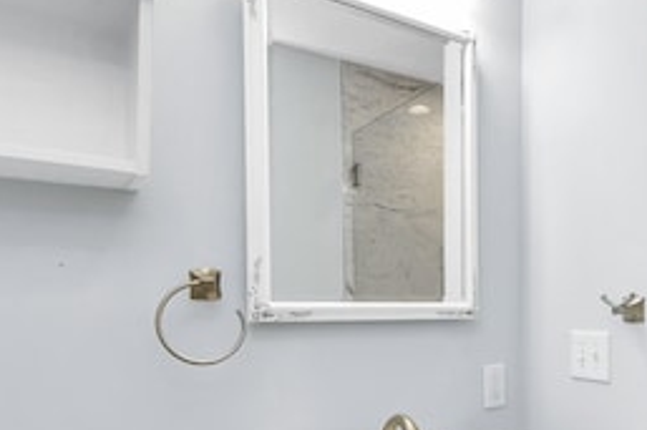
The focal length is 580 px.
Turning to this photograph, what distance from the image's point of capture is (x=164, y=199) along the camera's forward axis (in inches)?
47.8

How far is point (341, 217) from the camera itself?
1.35 meters

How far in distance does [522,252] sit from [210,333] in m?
0.87

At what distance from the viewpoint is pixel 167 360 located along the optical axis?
1170mm

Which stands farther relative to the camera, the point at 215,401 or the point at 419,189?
the point at 419,189

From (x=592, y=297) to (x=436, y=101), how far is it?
628 millimetres

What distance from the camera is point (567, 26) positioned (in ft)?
4.95

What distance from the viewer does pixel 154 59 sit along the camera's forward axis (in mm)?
1249

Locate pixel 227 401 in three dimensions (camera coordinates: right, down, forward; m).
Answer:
(-0.18, 0.39, 1.20)

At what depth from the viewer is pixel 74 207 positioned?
1154mm

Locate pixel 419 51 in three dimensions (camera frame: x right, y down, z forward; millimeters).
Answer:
(254, -387, 1483)

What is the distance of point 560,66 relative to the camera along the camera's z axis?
1.51 metres

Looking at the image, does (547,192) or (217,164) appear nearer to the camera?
(217,164)

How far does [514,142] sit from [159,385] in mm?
1097

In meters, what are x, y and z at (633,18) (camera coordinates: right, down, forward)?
(0.73, -0.45, 1.32)

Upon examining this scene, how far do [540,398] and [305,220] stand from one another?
0.80 m

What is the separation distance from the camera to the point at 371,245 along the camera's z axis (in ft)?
4.51

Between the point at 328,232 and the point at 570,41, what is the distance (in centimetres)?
81

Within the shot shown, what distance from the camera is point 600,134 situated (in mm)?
1369

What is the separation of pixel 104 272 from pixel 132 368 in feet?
0.60

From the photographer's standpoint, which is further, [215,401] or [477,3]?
[477,3]
